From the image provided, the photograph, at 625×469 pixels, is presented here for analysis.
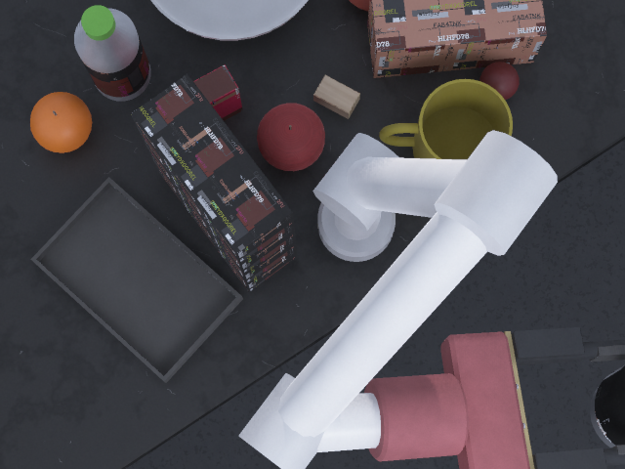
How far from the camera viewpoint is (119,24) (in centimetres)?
128.2

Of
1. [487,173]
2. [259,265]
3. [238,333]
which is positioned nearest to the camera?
[487,173]

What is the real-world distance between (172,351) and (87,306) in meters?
0.095

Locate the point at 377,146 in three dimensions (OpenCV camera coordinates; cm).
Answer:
(5.6, -7.6, 117.0)

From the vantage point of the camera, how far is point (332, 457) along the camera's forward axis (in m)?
2.027

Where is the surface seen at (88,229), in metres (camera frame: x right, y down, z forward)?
(-0.228, -0.005, 1.380)

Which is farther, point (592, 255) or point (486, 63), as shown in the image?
point (592, 255)

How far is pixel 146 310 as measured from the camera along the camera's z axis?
53.71 inches

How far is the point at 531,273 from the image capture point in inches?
81.80

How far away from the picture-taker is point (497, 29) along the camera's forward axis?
52.35 inches

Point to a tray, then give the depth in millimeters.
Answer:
(137, 279), 1370 millimeters

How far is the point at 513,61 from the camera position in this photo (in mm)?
1401

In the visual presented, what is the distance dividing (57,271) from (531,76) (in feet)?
1.729

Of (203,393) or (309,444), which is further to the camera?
(203,393)

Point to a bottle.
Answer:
[112,53]

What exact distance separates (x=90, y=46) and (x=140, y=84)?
11.2 centimetres

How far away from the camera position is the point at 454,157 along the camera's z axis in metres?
1.391

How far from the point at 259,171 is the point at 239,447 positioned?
3.093 ft

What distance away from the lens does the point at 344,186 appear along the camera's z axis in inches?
45.83
